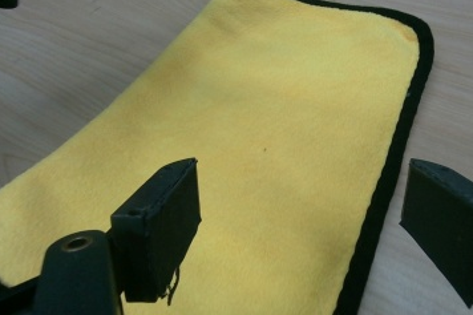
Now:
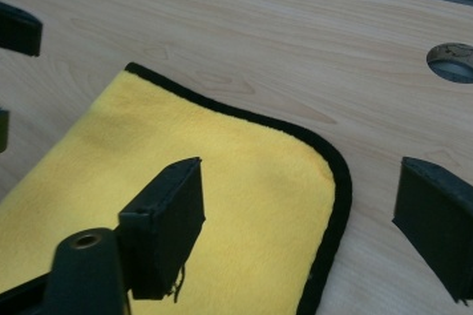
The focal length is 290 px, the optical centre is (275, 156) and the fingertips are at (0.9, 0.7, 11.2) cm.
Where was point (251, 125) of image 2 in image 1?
[343, 11]
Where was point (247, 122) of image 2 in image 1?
[339, 10]
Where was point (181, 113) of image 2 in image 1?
[282, 7]
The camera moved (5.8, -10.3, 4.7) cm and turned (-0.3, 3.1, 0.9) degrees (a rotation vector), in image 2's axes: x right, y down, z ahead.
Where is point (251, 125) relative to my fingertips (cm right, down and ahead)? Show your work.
Same point in image 1: (343, 11)
Lens distortion: small
Without the rotation = (343, 11) rotated by (0.3, -3.1, -0.9) degrees = (325, 10)
Parallax in y = 10 - 125 = -115 px
Pixels from centre = 10 - 156 = -146 px
Depth = (focal length · move down - pixels from centre · move ahead) / parallax = (290 · (-10.3) - (-146) · 4.7) / (-115) = (-2987 - (-686.2)) / (-115) = -2300.8 / (-115) = 20.0 cm
Right of the camera = (x - centre x) · depth / focal length = (251 - 275) · 20.0 / 290 = -1.7 cm
Down from the camera = (y - centre y) · depth / focal length = (125 - 156) · 20.0 / 290 = -2.1 cm
Offset = (right, down, depth) - fingertips = (-1.7, -2.1, 20.0) - (0.9, 0.7, 11.2) = (-2.6, -2.8, 8.8) cm
Between the fingers? no
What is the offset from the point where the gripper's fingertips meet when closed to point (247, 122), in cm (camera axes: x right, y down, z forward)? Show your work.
Same point in image 1: (339, 10)
Lens distortion: small
Without the rotation = (339, 10) rotated by (0.3, -3.1, -0.9) degrees = (321, 9)
Parallax in y = 9 - 122 = -113 px
Pixels from centre = 9 - 156 = -147 px
Depth = (focal length · move down - pixels from centre · move ahead) / parallax = (290 · (-10.3) - (-147) · 4.7) / (-113) = (-2987 - (-690.9)) / (-113) = -2296.1 / (-113) = 20.3 cm
Right of the camera = (x - centre x) · depth / focal length = (247 - 275) · 20.3 / 290 = -2.0 cm
Down from the camera = (y - centre y) · depth / focal length = (122 - 156) · 20.3 / 290 = -2.4 cm
Offset = (right, down, depth) - fingertips = (-2.0, -2.4, 20.3) - (0.9, 0.7, 11.2) = (-2.9, -3.1, 9.1) cm
Between the fingers? no
